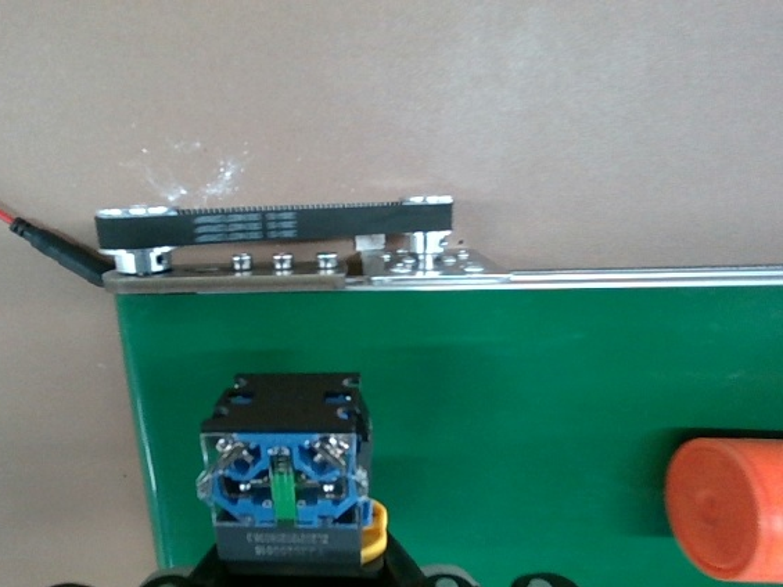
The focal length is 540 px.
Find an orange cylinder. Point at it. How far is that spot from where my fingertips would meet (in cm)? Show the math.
Where the fingertips would meet: at (310, 541), depth ≈ 16.4 cm
Orange cylinder: at (722, 481), depth ≈ 17.6 cm
Forward = object depth - fingertip depth = 17.6 - 16.4 = 1.2 cm
Right of the fingertips ≈ 13.6 cm
Down from the fingertips ≈ -1.5 cm
Total distance = √(forward² + right² + down²) = √(1.2² + 13.6² + (-1.5)²) = 13.7 cm
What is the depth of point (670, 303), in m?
0.178
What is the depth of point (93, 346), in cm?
25.5
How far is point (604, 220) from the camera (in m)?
0.238
